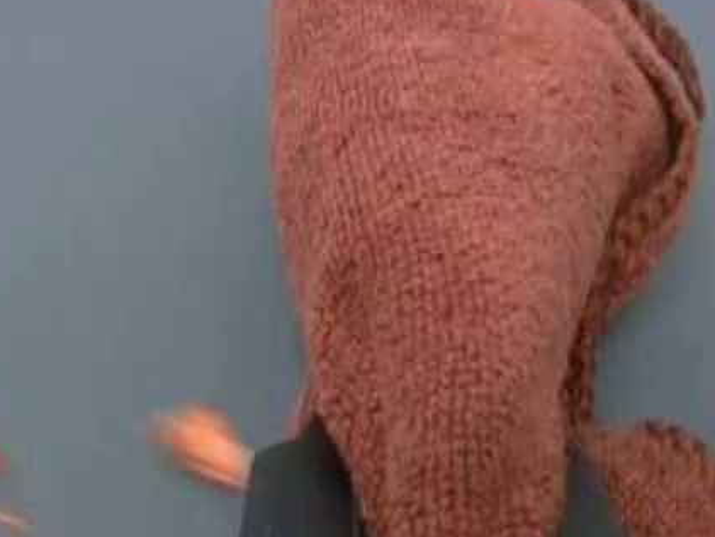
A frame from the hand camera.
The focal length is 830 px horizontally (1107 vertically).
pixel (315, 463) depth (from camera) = 11.4 cm
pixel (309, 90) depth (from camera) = 14.4 cm
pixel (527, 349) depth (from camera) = 11.3 cm
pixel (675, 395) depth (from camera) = 19.3 cm
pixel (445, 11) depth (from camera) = 15.2 cm
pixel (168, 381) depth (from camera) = 18.3 cm
